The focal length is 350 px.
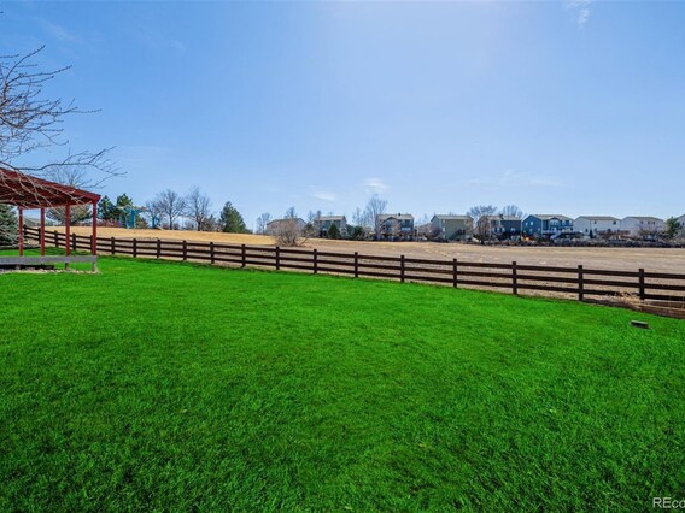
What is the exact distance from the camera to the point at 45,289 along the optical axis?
8936 millimetres

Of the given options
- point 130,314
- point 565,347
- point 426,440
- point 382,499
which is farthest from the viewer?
point 130,314

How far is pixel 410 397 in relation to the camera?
3.93 m

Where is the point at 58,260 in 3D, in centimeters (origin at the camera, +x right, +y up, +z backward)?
(-1029, -17, -1284)

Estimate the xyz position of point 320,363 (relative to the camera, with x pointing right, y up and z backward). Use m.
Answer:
(-0.30, -1.46, -4.78)

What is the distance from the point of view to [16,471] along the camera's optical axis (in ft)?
8.60

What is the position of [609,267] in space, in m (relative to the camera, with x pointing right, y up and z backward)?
(17.63, -0.79, -23.01)

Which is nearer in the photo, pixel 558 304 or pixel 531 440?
pixel 531 440

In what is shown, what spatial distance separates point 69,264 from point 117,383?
14.0 meters

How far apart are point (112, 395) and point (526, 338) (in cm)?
612

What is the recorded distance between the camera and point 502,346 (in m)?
5.67

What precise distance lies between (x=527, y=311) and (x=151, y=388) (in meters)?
7.89

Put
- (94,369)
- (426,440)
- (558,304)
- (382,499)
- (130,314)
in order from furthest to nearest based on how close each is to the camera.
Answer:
1. (558,304)
2. (130,314)
3. (94,369)
4. (426,440)
5. (382,499)

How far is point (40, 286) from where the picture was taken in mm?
9362

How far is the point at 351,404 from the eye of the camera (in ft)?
12.3

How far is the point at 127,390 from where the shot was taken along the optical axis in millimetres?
3833

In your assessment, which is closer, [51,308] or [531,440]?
[531,440]

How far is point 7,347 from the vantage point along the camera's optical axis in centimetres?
482

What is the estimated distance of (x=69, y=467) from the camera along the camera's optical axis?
2.68 metres

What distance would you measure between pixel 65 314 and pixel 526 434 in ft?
25.1

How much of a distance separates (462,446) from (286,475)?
154 cm

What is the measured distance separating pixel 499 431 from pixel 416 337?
272cm

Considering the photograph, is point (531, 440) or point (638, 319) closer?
point (531, 440)
